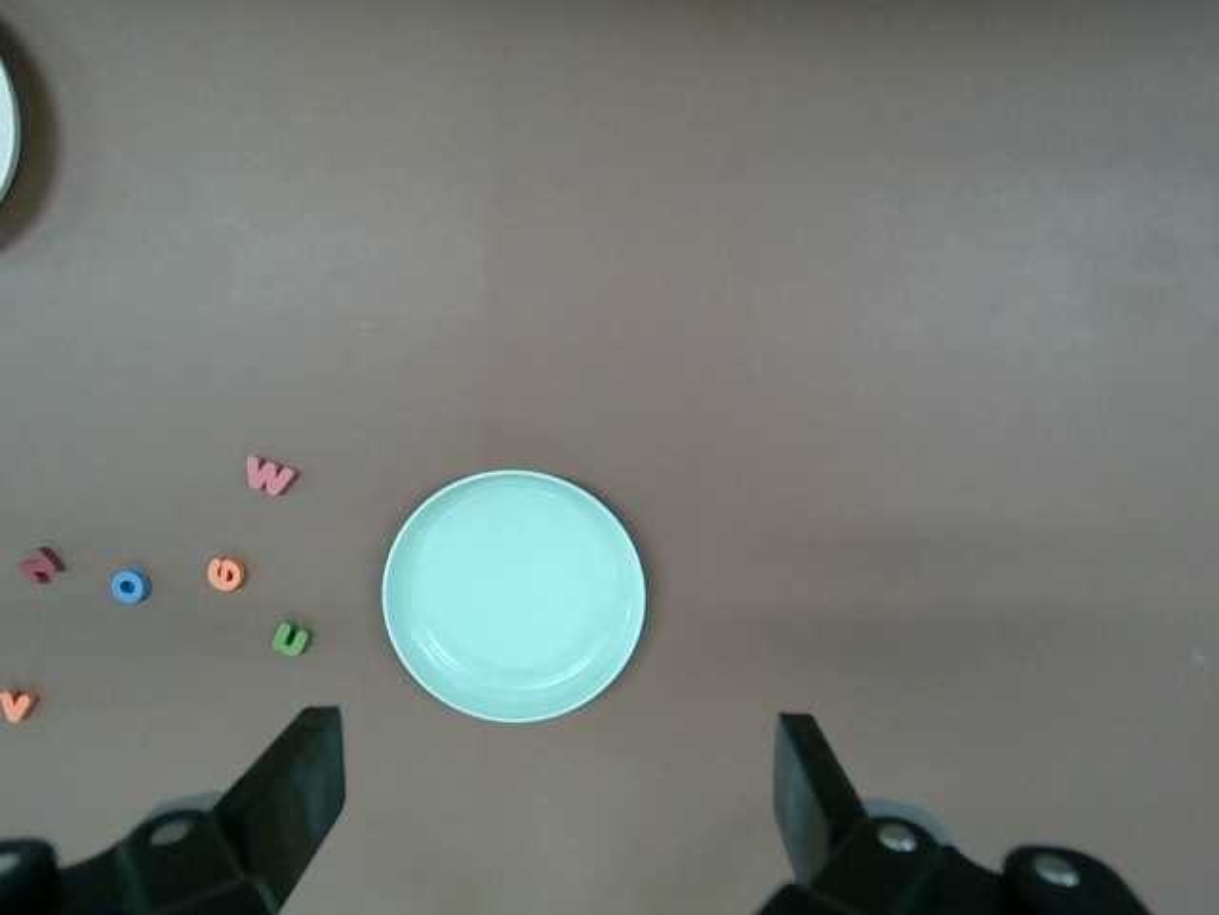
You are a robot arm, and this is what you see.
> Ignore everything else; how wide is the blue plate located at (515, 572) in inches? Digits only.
7.8
